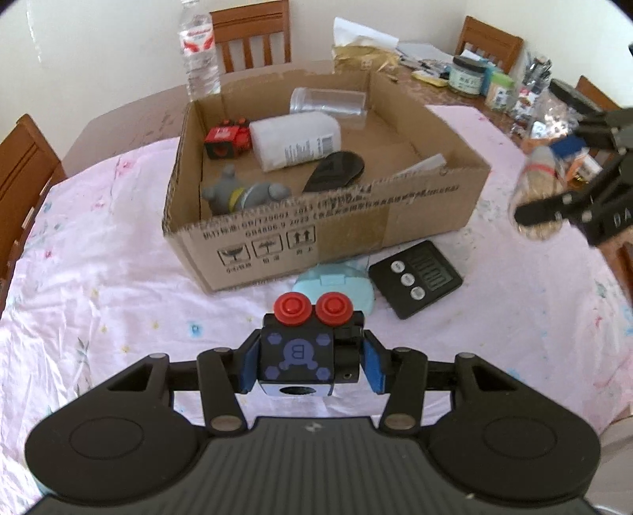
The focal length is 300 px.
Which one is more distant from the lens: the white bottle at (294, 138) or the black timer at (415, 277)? the white bottle
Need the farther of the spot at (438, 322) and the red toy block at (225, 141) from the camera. the red toy block at (225, 141)
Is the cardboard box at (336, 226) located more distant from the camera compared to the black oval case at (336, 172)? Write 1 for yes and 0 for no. 0
